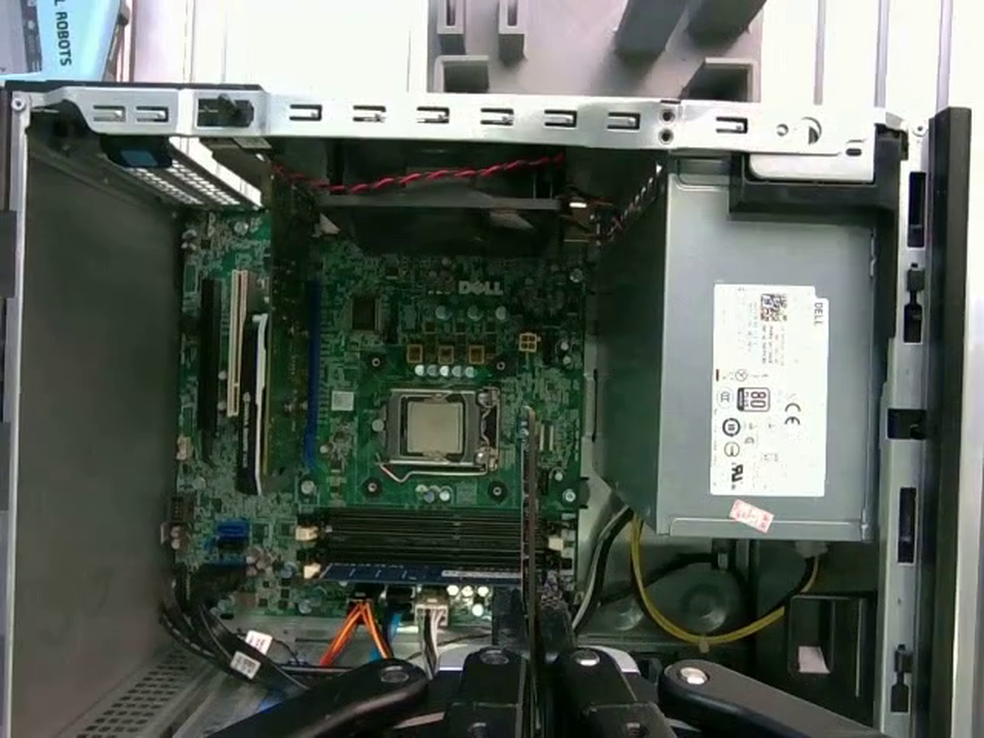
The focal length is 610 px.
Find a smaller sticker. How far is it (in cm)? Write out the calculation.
Location: (743, 514)
Endpoints: (732, 507), (770, 524)
Size in the image = √((770 - 732)² + (524 - 507)²) = 42 px
Physical size ≈ 1.5 cm
Distance from the camera = focal length · physical size / size in the image = 610 · 1.5 / 42 = 21.8 cm
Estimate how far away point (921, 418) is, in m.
0.22
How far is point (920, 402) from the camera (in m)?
0.21
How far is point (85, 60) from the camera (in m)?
0.35
